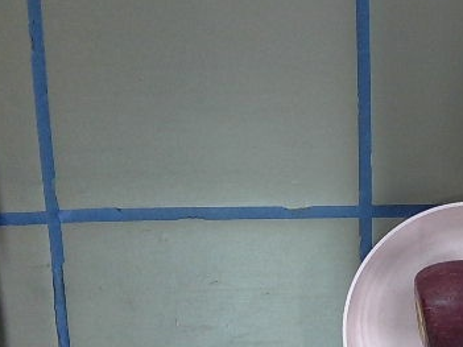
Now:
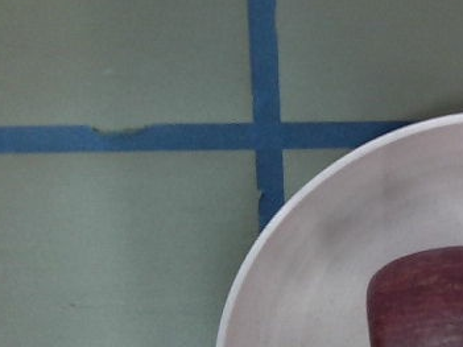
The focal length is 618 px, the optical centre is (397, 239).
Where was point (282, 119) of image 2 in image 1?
[372, 203]
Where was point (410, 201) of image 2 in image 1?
[432, 241]
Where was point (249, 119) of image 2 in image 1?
[357, 203]
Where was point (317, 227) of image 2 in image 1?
[389, 253]
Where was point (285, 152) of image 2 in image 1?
[373, 219]
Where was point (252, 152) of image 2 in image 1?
[357, 218]
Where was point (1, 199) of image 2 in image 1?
[239, 241]
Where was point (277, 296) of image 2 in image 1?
[369, 286]
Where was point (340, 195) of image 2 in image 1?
[401, 239]
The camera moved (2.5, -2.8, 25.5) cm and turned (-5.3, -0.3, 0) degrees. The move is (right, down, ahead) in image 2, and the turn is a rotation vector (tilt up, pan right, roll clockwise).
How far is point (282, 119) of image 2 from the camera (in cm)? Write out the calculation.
In image 1: (372, 203)
Lens distortion: small
Without the rotation = (372, 203) rotated by (5.3, 0.3, 0) degrees = (375, 145)
Disparity in x = 375 - 282 = 93 px
Pixels from centre = 375 - 397 = -22 px
Depth = (focal length * move right - pixels from centre * move ahead) / disparity = (618 * 2.5 - (-22) * 25.5) / 93 = (1545 - (-561)) / 93 = 2106 / 93 = 22.6 cm
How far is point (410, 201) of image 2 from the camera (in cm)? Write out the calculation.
In image 1: (432, 241)
Lens distortion: small
Without the rotation = (432, 241) rotated by (5.3, 0.3, 0) degrees = (435, 184)
Disparity in x = 435 - 410 = 25 px
Pixels from centre = 435 - 397 = 38 px
Depth = (focal length * move right - pixels from centre * move ahead) / disparity = (618 * 2.5 - 38 * 25.5) / 25 = (1545 - 969) / 25 = 576 / 25 = 23.0 cm
